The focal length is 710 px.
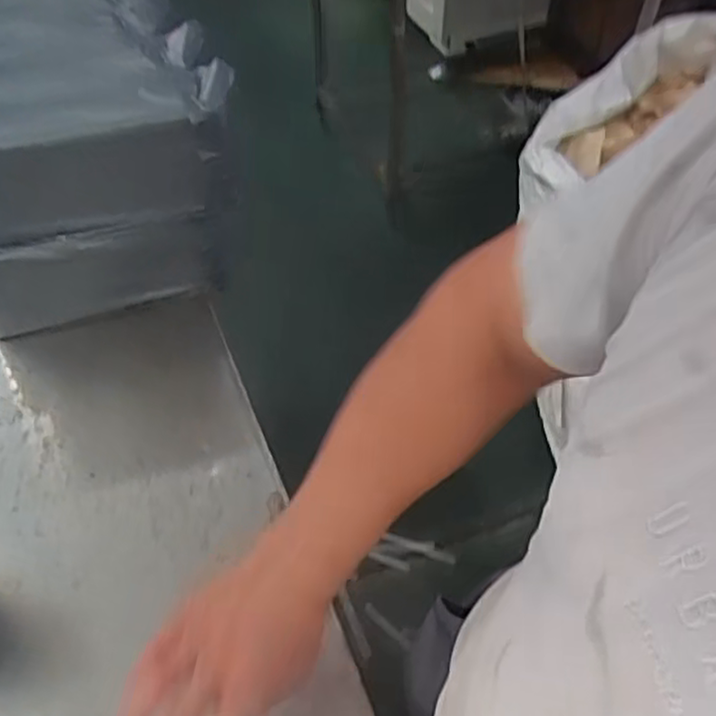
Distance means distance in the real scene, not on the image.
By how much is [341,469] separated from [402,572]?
42.41 inches

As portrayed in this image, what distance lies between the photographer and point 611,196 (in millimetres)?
339

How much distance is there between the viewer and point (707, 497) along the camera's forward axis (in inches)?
9.16

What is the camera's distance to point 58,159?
2.411 ft

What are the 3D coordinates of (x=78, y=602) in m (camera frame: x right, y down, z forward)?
(-0.268, 0.233, 0.670)

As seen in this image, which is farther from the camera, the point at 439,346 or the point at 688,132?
the point at 439,346

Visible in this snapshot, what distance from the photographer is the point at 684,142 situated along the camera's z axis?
286 millimetres

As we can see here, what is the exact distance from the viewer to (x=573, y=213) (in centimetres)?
36.8

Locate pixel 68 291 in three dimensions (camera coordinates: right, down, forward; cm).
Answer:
(-35.9, -8.2, 86.1)

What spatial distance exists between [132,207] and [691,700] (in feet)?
2.40

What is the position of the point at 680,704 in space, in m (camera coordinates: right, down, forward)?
(0.103, 0.111, 0.236)

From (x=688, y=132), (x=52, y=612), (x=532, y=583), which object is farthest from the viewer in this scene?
(x=52, y=612)

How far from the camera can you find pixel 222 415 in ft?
2.67

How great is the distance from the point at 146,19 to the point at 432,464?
0.69m

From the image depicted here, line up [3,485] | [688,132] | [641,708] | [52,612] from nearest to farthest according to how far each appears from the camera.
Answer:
1. [641,708]
2. [688,132]
3. [52,612]
4. [3,485]

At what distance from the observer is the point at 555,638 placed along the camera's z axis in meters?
0.30

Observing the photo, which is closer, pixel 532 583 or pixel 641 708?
pixel 641 708

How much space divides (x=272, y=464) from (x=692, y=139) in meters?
0.56

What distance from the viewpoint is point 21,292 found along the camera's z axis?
33.20 inches

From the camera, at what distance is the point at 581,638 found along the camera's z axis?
0.28 m

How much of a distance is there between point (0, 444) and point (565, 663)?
687mm

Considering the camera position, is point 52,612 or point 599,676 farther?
point 52,612

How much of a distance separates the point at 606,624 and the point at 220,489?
1.717ft
